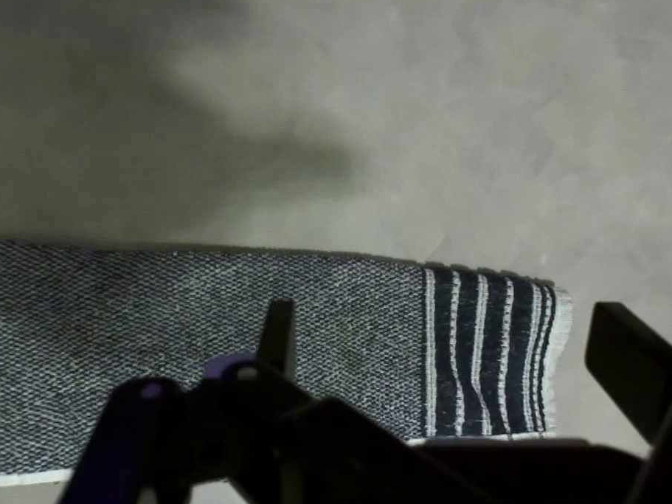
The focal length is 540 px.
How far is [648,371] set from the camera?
128 mm

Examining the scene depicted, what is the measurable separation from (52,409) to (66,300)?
67 millimetres

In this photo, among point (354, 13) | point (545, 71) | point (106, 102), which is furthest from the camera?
point (545, 71)

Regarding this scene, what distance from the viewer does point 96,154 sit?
0.348 meters

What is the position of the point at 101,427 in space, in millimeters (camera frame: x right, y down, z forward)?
(-41, 31, 95)

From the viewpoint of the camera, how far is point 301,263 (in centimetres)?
35.6

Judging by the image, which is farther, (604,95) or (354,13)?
(604,95)

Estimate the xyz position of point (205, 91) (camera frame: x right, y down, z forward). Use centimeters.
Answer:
(-8.6, -10.6, 36.0)

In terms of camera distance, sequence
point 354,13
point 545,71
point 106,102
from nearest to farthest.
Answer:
point 106,102 < point 354,13 < point 545,71

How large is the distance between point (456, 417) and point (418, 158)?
182 mm

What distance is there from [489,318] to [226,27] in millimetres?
267

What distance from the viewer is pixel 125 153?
35.1 cm

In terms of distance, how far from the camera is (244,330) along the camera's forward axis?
1.138 ft

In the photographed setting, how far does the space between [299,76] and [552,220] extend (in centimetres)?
21.3

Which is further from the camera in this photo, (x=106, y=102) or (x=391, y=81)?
(x=391, y=81)

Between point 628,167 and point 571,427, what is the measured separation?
0.203m

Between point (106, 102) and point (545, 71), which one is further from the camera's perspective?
point (545, 71)

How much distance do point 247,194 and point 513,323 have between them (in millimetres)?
204

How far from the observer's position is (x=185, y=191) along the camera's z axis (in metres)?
0.357

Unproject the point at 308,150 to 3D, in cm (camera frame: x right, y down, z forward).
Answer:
(-1.9, -6.9, 37.1)

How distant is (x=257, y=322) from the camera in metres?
0.348

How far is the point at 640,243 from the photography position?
16.38 inches

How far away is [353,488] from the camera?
80 mm
